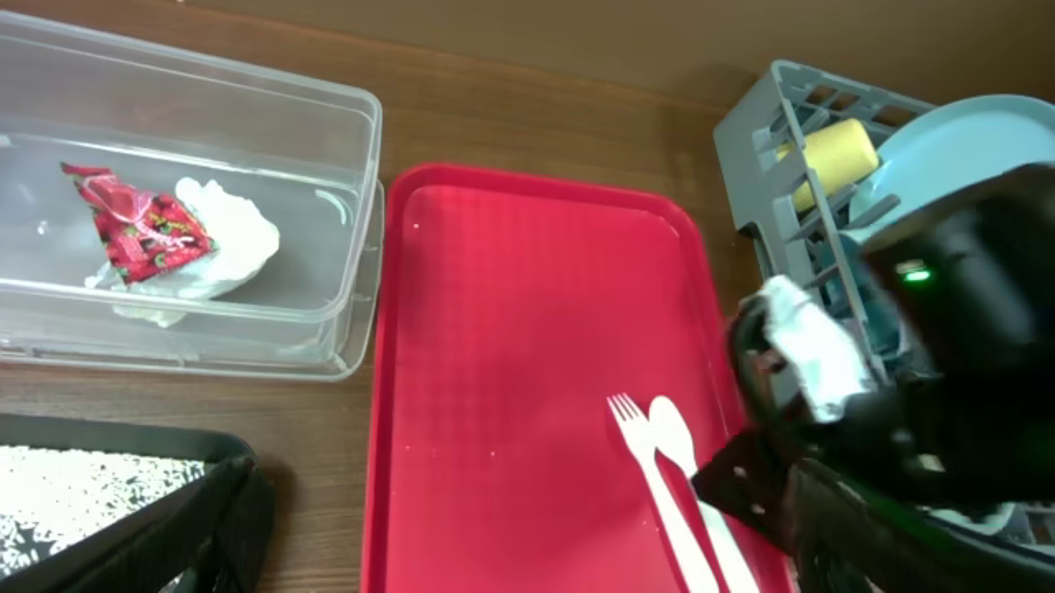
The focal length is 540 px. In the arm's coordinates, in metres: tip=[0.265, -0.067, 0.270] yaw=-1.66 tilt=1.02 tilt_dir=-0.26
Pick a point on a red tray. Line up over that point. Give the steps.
Red tray: pixel (548, 313)
Spot straight below the gripper: (400, 575)
Offset right in the picture: about 0.097 m
Offset up in the picture: about 0.199 m
Picture right, in the arm's axes = (cos(yaw), sin(yaw)) = (cos(-1.66), sin(-1.66)) = (-0.089, -0.996)
Picture up, in the arm's axes = (-sin(yaw), cos(yaw)) = (0.996, -0.089)
Move = offset right * picture right + offset up * picture up = 0.097 * (-0.089, -0.996) + 0.199 * (0.996, -0.089) = (0.190, -0.114) m
New position = tip + move = (0.265, -0.067) + (0.190, -0.114) = (0.455, -0.181) m
Distance to move = sqrt(0.190^2 + (-0.114)^2) = 0.222 m
Lined up to begin with (within 0.02 m)? 0.222 >= 0.02, so no
